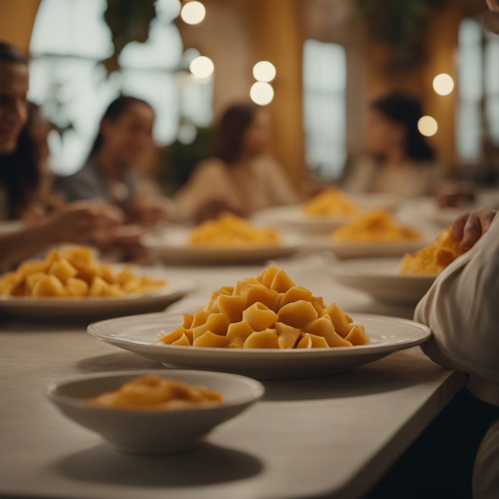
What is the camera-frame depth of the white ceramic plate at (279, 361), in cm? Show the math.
Opposite edges: (87, 331), (430, 335)
Physical size parallel to the image plane ~ 39.0 cm
Size in pixels = sqrt((430 - 87)**2 + (335 - 331)**2) = 343 px
Focal length ~ 760 px
Depth = focal length * physical size / size in pixels = 760 * 39.0 / 343 = 86.4 cm
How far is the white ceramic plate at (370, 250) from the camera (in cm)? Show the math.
Opposite edges: (326, 247), (422, 247)
Physical size parallel to the image plane ~ 26.9 cm
Size in pixels = 422 - 326 = 96 px
Depth = focal length * physical size / size in pixels = 760 * 26.9 / 96 = 213.0 cm
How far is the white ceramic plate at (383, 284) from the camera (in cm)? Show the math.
Opposite edges: (333, 262), (419, 301)
Physical size parallel to the image plane ~ 17.5 cm
Size in pixels = sqrt((419 - 333)**2 + (301 - 262)**2) = 94 px
Depth = focal length * physical size / size in pixels = 760 * 17.5 / 94 = 141.5 cm
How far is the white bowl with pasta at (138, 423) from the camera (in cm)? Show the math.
Opposite edges: (47, 395), (263, 395)
Physical size parallel to the image plane ~ 17.7 cm
Size in pixels = 263 - 47 = 216 px
Depth = focal length * physical size / size in pixels = 760 * 17.7 / 216 = 62.3 cm
